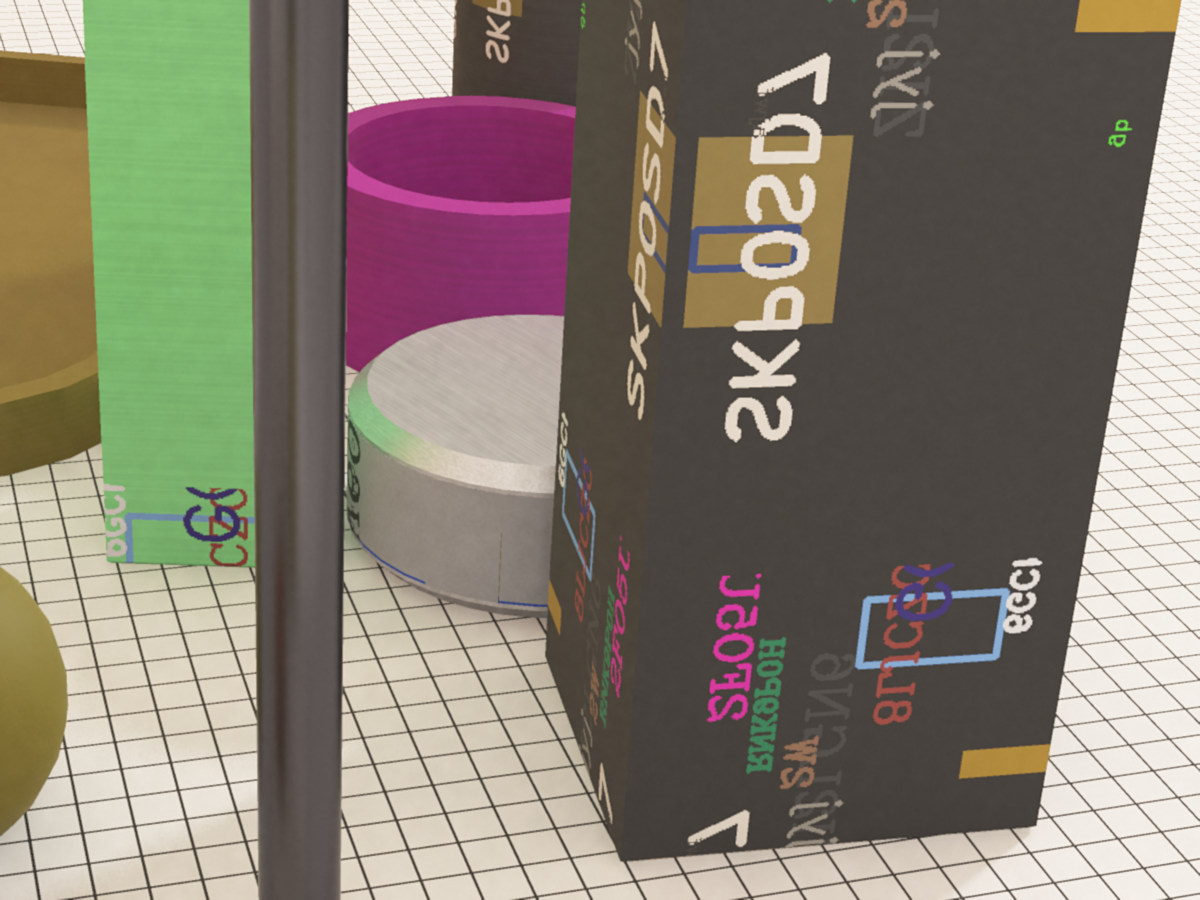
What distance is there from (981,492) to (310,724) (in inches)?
4.93

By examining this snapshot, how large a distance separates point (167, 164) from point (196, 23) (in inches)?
1.13

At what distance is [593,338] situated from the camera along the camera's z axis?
392 millimetres

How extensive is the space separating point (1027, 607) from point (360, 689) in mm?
131

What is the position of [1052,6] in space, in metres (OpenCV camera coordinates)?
(0.067, -0.066, 0.335)

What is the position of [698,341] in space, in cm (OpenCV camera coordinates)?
(1.5, -1.7, 34.7)

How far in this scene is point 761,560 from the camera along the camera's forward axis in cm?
36.8

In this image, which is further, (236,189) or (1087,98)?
(236,189)

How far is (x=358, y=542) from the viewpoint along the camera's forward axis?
18.83 inches

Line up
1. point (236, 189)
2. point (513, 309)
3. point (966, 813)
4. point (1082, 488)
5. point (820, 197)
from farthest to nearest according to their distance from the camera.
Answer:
1. point (513, 309)
2. point (236, 189)
3. point (966, 813)
4. point (1082, 488)
5. point (820, 197)

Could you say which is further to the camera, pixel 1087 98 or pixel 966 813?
pixel 966 813

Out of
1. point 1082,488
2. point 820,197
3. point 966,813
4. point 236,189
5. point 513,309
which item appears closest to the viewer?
point 820,197

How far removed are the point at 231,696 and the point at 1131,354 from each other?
0.286 metres

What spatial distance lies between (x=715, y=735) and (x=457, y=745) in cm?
6.0

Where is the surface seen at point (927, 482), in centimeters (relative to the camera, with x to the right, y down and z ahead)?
(5.4, 0.5, 36.8)

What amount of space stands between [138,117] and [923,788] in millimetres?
193

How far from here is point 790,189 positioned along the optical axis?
33.9 cm

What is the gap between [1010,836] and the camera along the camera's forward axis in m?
0.404

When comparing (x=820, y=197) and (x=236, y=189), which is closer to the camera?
(x=820, y=197)

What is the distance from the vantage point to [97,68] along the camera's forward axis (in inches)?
16.72

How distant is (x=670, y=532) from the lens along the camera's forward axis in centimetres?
36.1

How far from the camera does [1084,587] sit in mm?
488

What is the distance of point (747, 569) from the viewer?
0.368m
